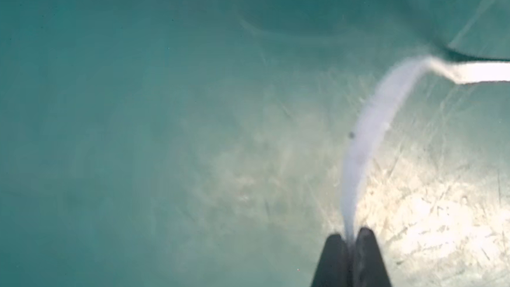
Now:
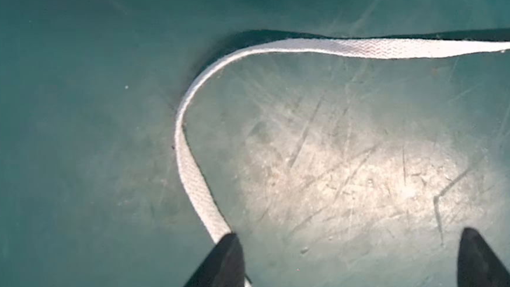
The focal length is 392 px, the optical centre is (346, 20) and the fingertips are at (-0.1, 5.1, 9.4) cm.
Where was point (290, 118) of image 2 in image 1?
[389, 131]
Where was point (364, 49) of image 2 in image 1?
[458, 71]
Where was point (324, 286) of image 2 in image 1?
out of view
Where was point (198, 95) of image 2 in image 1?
[308, 105]
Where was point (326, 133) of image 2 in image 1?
[422, 147]
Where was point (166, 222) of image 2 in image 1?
[278, 220]
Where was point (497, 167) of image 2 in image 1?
out of view
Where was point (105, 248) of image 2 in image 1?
[228, 238]
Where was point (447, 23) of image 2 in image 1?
out of view
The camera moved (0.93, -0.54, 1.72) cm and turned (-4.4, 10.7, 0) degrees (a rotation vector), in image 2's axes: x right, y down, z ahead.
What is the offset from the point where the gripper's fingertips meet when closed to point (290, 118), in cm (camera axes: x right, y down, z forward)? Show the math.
Match in image 1: (389, 131)
Lens distortion: small
Without the rotation = (389, 131) rotated by (4.4, -10.7, 0) degrees = (315, 99)
Parallax in x = 315 − 290 = 25 px
Pixels from centre = 315 − 346 = -31 px
Depth = (focal length × move right − pixels from centre × move ahead) / parallax = (392 × 0.93 − (-31) × 1.72) / 25 = (364.56 − (-53.32)) / 25 = 417.88 / 25 = 16.7 cm
Right of the camera ≈ -2.4 cm
Down from the camera ≈ 3.9 cm
From the fingertips = (right, down, depth) − fingertips = (-2.4, 3.9, 16.7) − (-0.1, 5.1, 9.4) = (-2.3, -1.2, 7.3) cm
Would closing now pinch that exact spot? no
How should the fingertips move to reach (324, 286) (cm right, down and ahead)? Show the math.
Match in image 1: out of view, so can't triangulate
Estimated depth ≈ 18.7 cm
Right of the camera ≈ -1.0 cm
Down from the camera ≈ 11.7 cm
From the fingertips = (right, down, depth) − fingertips = (-1.0, 11.7, 18.7) − (-0.1, 5.1, 9.4) = (-0.9, 6.6, 9.3) cm
Would closing now pinch that exact spot? no
